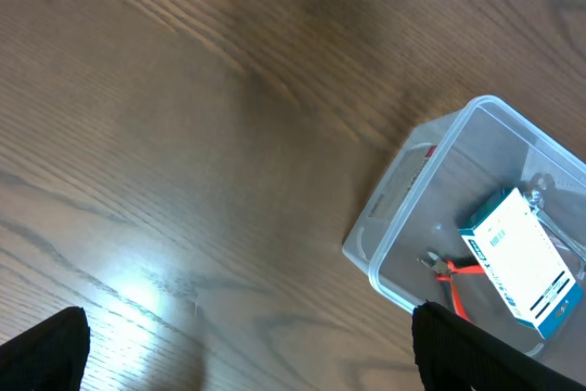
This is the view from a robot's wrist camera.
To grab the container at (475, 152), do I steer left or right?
right
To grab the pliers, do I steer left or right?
right
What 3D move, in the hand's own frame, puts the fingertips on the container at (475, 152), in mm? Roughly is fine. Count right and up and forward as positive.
[234, -54, 296]
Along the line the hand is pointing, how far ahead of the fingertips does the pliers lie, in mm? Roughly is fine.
243
